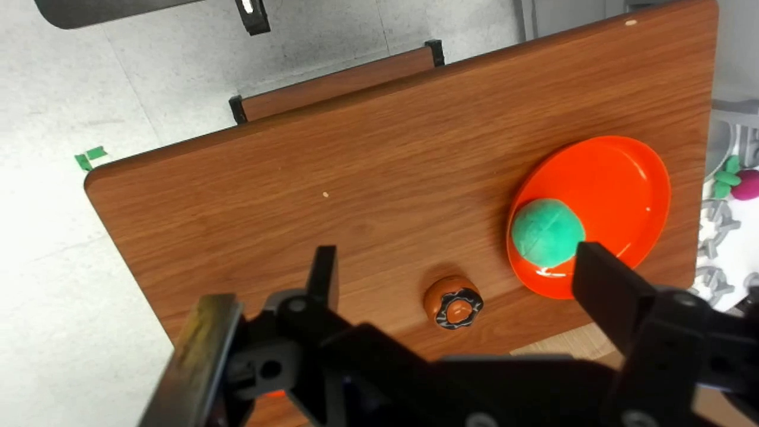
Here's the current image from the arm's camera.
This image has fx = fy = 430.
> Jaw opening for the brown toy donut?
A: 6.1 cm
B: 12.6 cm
A
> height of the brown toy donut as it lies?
2.7 cm
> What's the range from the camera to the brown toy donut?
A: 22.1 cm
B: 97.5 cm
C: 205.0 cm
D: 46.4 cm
D
